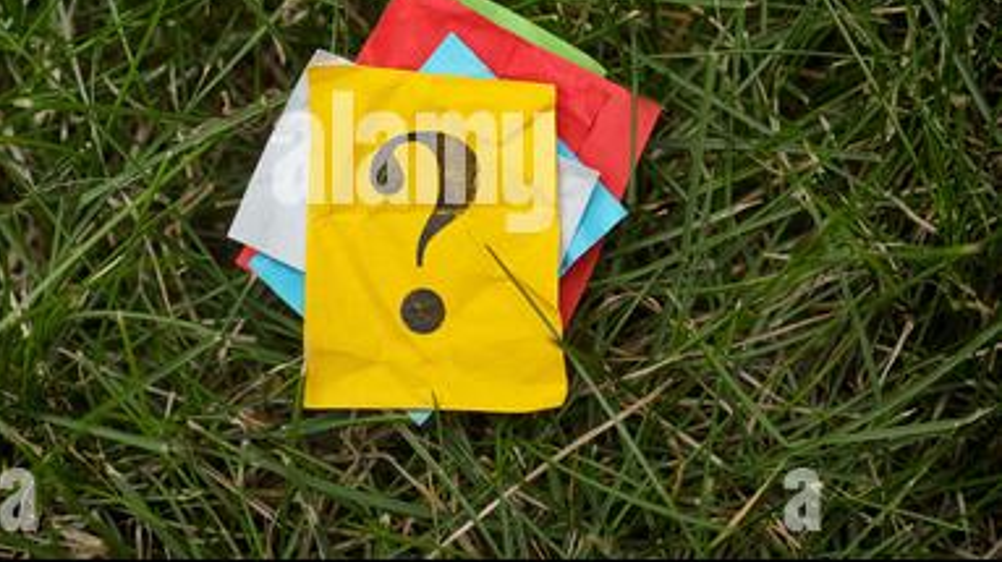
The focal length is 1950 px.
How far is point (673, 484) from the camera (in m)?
0.43
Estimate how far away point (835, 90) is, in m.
0.44
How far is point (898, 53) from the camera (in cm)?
43.6
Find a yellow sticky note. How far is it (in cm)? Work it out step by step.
Pixel: (432, 244)
Opposite edges: (419, 74), (443, 409)
Apparent span = sqrt((443 - 419)^2 + (409 - 74)^2) = 336 px
Actual span ≈ 7.5 cm
Distance from the camera = focal length * actual span / apparent span = 1950 * 7.5 / 336 = 43.5 cm
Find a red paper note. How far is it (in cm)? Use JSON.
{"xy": [516, 58], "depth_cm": 44.0}
